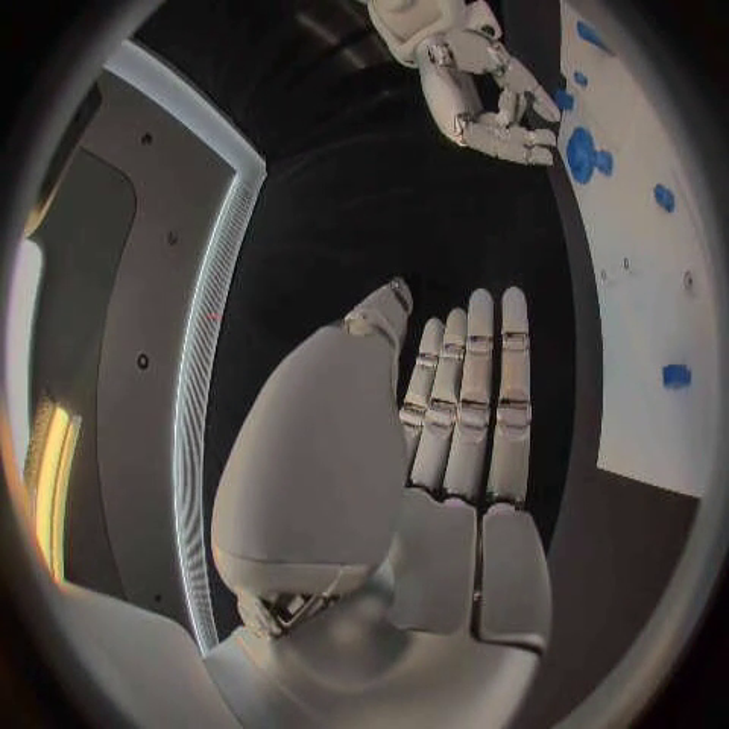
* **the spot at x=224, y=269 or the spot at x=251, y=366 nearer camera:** the spot at x=251, y=366
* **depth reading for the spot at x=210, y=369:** 99.0 cm
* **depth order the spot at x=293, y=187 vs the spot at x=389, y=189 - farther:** the spot at x=293, y=187
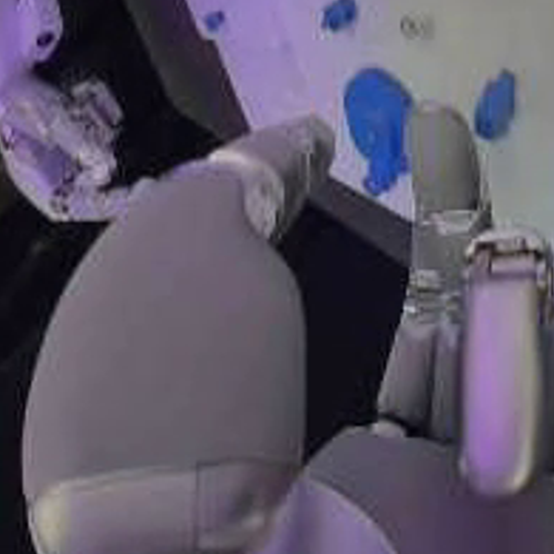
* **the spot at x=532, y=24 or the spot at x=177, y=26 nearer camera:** the spot at x=532, y=24
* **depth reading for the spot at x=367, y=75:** 20.8 cm
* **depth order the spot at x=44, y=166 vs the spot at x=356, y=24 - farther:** the spot at x=44, y=166
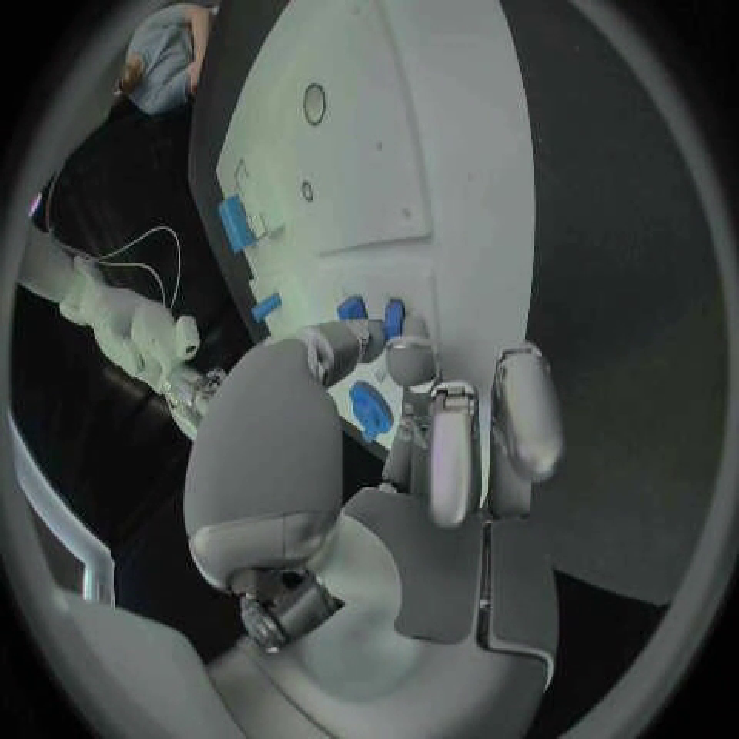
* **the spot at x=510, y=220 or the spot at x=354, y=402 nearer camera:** the spot at x=510, y=220
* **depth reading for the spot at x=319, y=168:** 10.9 cm
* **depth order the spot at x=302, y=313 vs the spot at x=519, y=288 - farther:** the spot at x=302, y=313
